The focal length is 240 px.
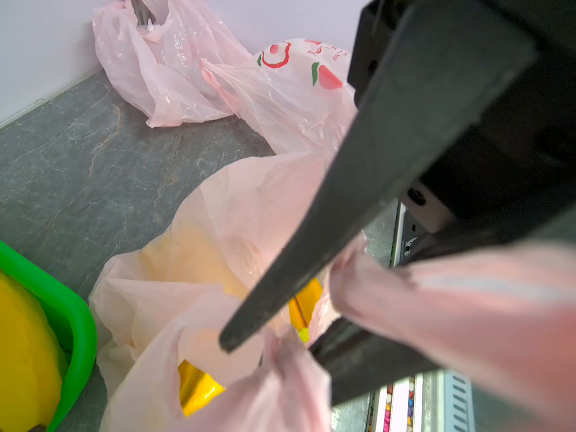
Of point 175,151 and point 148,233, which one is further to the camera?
point 175,151

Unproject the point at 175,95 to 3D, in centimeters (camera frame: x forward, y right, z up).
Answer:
(41.6, -19.9, 20.0)

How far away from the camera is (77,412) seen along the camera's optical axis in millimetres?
251

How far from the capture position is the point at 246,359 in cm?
16.9

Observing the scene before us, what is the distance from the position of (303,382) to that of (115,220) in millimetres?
399

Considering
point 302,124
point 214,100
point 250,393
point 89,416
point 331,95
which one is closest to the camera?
point 250,393

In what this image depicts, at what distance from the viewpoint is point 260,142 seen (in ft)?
1.688

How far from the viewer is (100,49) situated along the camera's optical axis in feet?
1.373

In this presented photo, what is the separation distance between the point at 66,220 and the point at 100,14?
0.370m

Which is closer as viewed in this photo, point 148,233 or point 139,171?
point 148,233

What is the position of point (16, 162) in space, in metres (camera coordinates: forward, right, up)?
(0.372, -0.443, 0.081)

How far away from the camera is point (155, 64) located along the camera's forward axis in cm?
41.6

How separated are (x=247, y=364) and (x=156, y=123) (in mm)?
400

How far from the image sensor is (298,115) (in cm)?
41.8

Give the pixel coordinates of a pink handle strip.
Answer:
(470, 318)

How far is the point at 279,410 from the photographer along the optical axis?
0.217 feet

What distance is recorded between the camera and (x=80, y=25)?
482mm

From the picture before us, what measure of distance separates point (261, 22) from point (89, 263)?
1.843 ft
